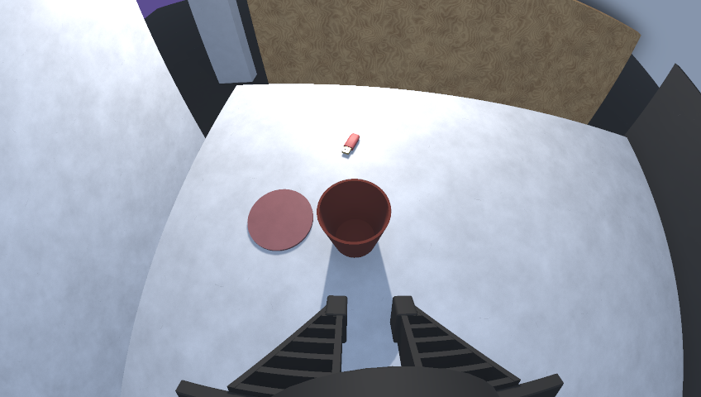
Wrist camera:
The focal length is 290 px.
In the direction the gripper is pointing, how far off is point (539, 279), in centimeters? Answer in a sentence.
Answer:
In the pointing direction, the distance still to close between the jaws and point (539, 279) is 19 centimeters.
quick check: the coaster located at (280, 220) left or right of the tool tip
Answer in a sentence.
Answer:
Measured against the claw, the coaster located at (280, 220) lies left.
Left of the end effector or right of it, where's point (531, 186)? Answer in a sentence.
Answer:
For alignment with point (531, 186), the direction of travel is right.
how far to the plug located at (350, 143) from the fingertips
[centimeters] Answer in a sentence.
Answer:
The distance separating the plug located at (350, 143) from the fingertips is 37 centimeters.
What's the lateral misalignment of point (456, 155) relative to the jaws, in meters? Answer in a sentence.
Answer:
To be in line with point (456, 155), the fingertips should slide 0.17 meters to the right.
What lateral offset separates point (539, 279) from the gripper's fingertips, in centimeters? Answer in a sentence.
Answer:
The horizontal offset in the image from the tool tip to point (539, 279) is 27 centimeters to the right.
